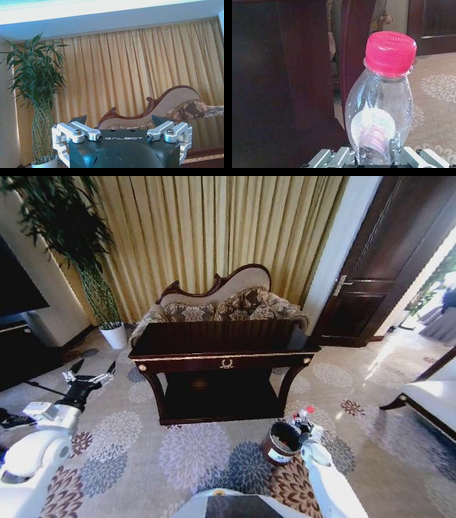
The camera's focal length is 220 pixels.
Input: How far away from the viewer does the spot at pixel (266, 6) sit? Report lengths in metres. Roughly is fine. Answer in a sentence.
Output: The spot at pixel (266, 6) sits about 0.78 m away.
Input: At what distance from the camera does the spot at pixel (417, 6) appear? Report lengths in metres. Roughly is fine. Answer in a sentence.
Output: That's 1.92 m.
Input: Am I right that the spot at pixel (245, 27) is closer to the camera than the spot at pixel (446, 49), or not?
Output: Yes
Input: From where this photo was taken, how far away is the spot at pixel (318, 11)? Report lengths in metres. Roughly is fine. Tell me briefly.
Output: Close to 0.87 m.
Input: How far off is the spot at pixel (267, 91) from whoever took this picture? Report lengths in metres. Roughly is fine. Tell me briefly.
Output: Somewhere near 0.86 m.
Input: Depth reading at the spot at pixel (289, 12)? Report lengths in metres. Roughly is fine. Tell me briefly.
Output: Approximately 0.83 m.
